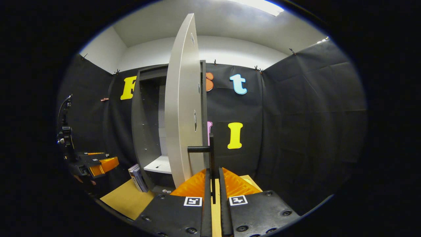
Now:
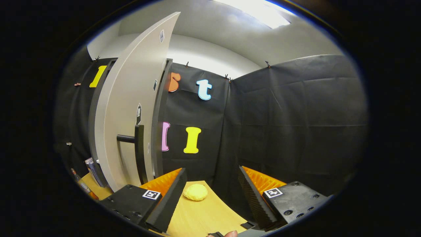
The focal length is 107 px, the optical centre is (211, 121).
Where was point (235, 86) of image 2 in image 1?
[267, 76]
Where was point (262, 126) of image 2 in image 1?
[301, 115]
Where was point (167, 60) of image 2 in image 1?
[201, 61]
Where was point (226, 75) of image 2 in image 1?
[256, 67]
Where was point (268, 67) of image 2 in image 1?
[294, 54]
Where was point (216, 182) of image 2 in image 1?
[259, 176]
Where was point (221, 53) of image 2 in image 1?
[243, 46]
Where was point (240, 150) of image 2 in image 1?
[282, 142]
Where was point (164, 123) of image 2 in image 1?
[208, 123]
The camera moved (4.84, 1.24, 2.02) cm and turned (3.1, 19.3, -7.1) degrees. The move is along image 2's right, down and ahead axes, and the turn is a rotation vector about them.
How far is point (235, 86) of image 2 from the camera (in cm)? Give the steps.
In image 1: (267, 76)
Lens distortion: too large to triangulate
Depth: about 109.1 cm
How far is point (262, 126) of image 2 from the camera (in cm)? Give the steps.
In image 1: (301, 115)
Lens distortion: too large to triangulate
Depth: about 75.3 cm
